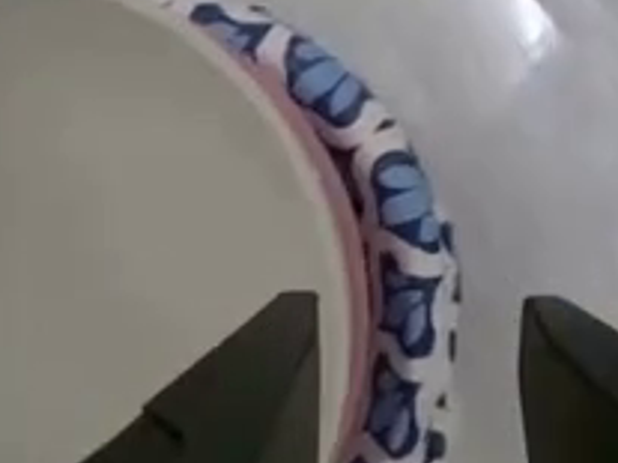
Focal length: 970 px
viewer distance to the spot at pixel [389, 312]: 25.7 cm
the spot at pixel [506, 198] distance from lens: 30.8 cm
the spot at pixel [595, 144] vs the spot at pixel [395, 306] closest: the spot at pixel [395, 306]
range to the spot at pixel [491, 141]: 30.9 cm
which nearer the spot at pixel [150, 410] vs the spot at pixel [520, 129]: the spot at pixel [150, 410]
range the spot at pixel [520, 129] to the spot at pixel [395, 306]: 8.6 cm
